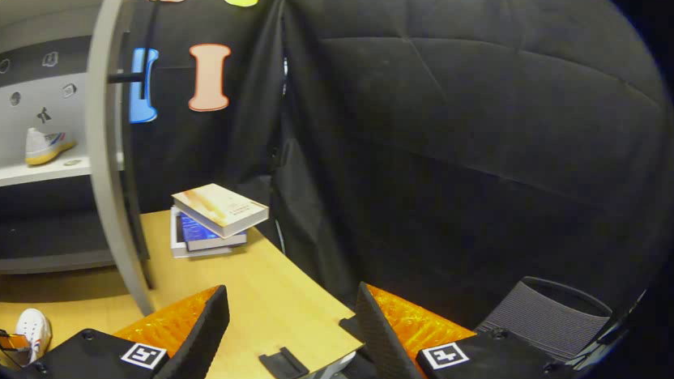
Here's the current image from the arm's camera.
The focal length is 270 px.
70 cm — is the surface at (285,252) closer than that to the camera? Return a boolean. false
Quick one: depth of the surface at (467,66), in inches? 21.3 in
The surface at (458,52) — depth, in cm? 53.7 cm
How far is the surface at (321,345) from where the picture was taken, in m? 0.427 m
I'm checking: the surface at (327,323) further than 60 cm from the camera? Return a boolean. false
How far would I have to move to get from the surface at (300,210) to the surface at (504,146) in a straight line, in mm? 814 mm
